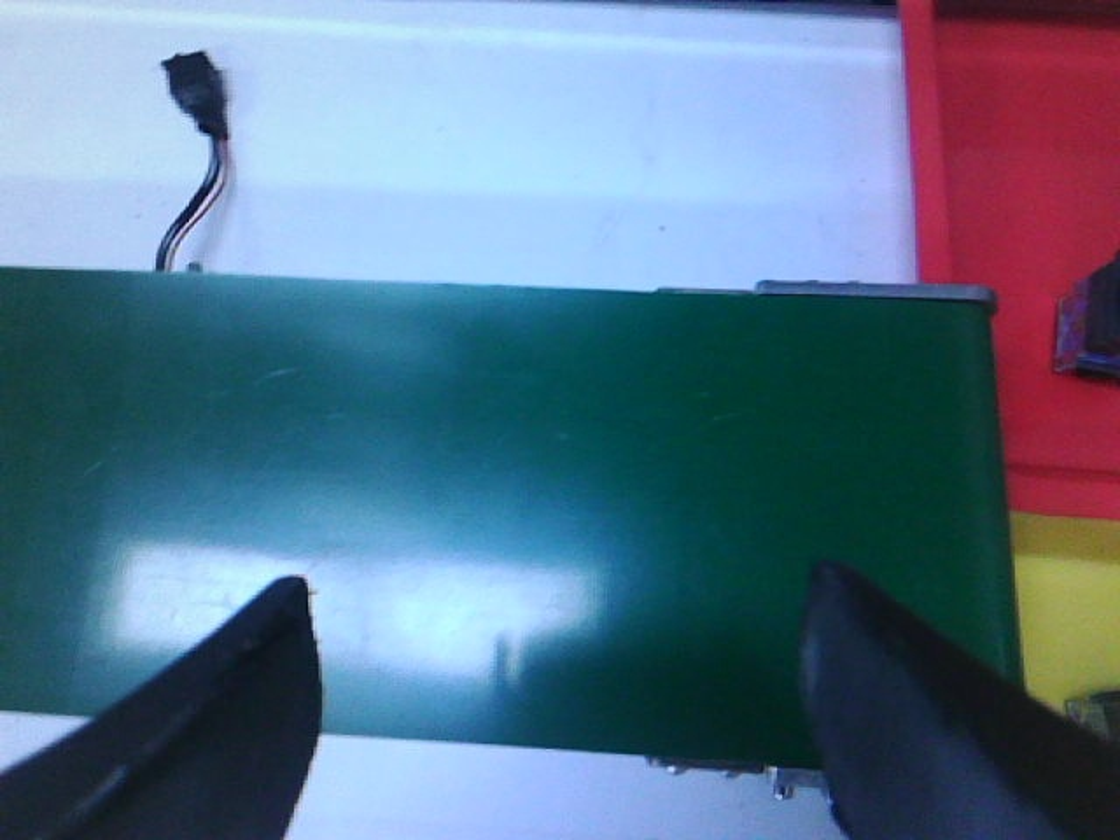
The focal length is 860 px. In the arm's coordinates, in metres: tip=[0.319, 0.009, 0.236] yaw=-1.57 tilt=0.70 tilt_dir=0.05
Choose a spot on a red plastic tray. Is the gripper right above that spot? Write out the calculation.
Red plastic tray: pixel (1012, 83)
Spot straight below the gripper: (597, 673)
Offset right in the picture ≈ 0.188 m
Offset up in the picture ≈ 0.247 m
Picture right, in the arm's axes = (cos(yaw), sin(yaw)) = (cos(-1.57), sin(-1.57)) = (0.001, -1.000)
Picture up, in the arm's axes = (-sin(yaw), cos(yaw)) = (1.000, 0.001)
Move = offset right · picture right + offset up · picture up = 0.188 · (0.001, -1.000) + 0.247 · (1.000, 0.001) = (0.247, -0.188) m
New position = tip + move = (0.319, 0.009) + (0.247, -0.188) = (0.566, -0.179) m
Length of the move = √(0.247² + (-0.188)²) = 0.310 m
Lined up (within 0.02 m)? 0.310 ≥ 0.02, so no
